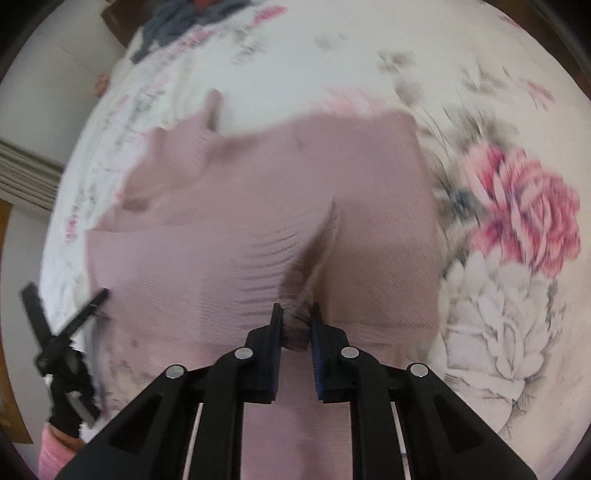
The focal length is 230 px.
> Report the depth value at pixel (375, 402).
About 5.3 centimetres.
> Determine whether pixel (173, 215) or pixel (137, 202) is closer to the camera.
Pixel (173, 215).
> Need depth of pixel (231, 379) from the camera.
About 6.3 centimetres.
